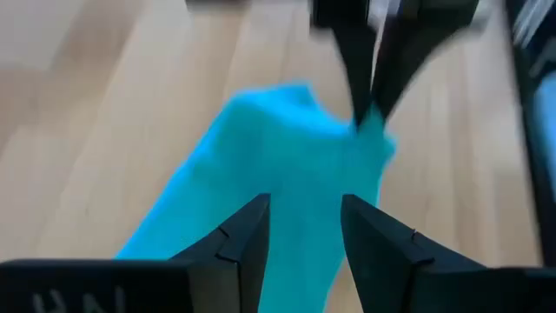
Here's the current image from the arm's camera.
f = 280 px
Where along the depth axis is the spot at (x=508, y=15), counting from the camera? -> 372 millimetres.
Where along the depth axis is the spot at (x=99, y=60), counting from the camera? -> 239 millimetres.
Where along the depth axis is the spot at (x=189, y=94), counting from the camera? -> 246 millimetres.
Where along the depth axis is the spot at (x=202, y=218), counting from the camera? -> 215 millimetres.
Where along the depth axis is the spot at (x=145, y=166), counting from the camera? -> 220 millimetres.
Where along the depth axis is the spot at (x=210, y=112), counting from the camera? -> 245 millimetres.
